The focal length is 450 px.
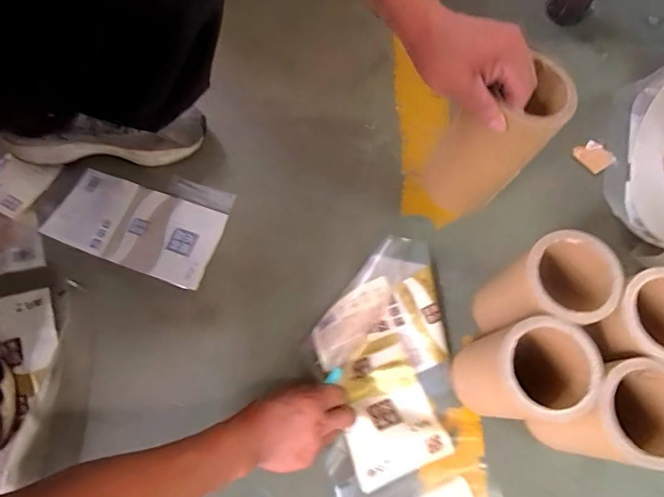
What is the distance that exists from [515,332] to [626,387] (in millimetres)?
147

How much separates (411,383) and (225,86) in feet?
1.764

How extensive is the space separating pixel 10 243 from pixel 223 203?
0.285 m

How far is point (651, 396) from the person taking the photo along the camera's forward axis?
429mm

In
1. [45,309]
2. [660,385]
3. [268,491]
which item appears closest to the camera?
[660,385]

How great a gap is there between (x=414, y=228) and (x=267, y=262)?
216mm

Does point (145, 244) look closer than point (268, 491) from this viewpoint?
No

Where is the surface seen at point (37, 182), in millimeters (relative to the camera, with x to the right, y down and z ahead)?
(-413, -93, 656)

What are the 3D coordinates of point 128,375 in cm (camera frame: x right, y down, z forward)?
(-25.6, 16.1, 58.4)

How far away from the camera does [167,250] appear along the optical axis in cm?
63.9

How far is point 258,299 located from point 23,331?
0.296m

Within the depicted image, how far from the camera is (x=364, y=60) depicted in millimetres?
744

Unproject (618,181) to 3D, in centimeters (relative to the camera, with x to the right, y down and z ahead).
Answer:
(44.2, -10.3, 68.0)

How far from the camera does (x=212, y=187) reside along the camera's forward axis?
2.191 feet

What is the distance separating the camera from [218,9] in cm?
38.2

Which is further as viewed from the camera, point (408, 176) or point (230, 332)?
point (408, 176)

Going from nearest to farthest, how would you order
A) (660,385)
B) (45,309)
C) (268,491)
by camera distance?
(660,385) < (268,491) < (45,309)

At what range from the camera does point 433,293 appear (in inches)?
23.61

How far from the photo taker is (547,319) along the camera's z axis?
0.422 metres

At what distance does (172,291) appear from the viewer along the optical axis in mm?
632

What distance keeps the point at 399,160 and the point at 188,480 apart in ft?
1.625

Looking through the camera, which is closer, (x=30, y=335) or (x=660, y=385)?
(x=660, y=385)

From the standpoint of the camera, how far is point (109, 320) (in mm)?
612
